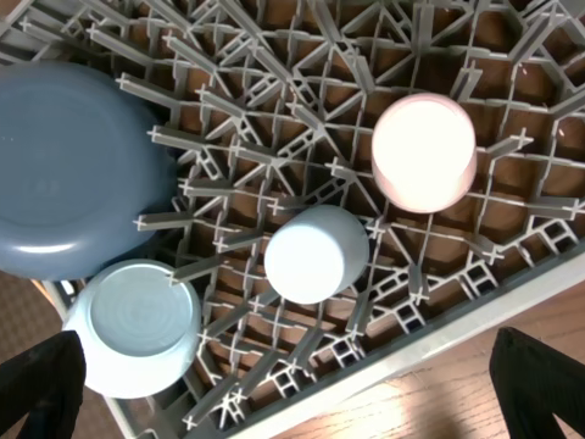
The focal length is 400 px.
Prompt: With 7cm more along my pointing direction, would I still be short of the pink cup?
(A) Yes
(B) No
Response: (A) Yes

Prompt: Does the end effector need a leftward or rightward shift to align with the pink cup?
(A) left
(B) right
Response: (B) right

